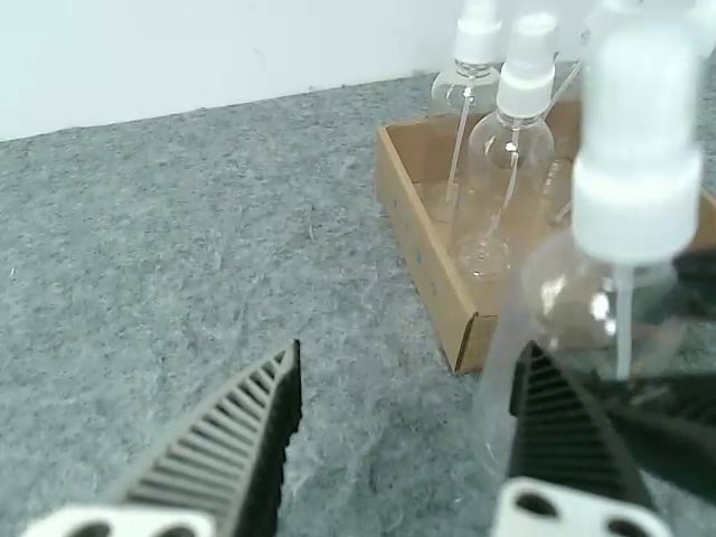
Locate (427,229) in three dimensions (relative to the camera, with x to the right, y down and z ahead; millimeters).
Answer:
(34, -21, 243)

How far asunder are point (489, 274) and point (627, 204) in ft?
0.558

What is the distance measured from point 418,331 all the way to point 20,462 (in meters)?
0.190

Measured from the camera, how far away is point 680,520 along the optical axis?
0.645 ft

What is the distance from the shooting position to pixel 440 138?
286 millimetres

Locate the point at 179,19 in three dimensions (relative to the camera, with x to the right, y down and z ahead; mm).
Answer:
(-123, -176, 352)

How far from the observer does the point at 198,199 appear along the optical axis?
0.313 m

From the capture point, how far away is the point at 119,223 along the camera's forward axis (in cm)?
30.4

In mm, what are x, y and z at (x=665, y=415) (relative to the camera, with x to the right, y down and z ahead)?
(63, 29, 104)

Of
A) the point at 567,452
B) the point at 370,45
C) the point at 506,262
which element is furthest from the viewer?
the point at 370,45

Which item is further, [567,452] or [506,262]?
[506,262]

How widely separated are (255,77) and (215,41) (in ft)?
0.124

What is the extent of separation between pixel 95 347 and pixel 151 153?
14.7 centimetres

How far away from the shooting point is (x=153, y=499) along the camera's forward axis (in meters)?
0.077

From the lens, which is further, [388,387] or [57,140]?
[57,140]

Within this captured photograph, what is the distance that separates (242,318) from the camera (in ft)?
0.855

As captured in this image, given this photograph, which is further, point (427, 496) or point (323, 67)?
point (323, 67)

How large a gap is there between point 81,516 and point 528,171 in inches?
8.95

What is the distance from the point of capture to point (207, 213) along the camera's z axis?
306mm

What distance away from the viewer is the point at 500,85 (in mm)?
219

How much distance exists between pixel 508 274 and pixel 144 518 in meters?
0.239

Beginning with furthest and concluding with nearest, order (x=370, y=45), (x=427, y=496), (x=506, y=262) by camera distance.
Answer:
(x=370, y=45)
(x=506, y=262)
(x=427, y=496)

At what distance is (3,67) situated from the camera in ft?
1.132
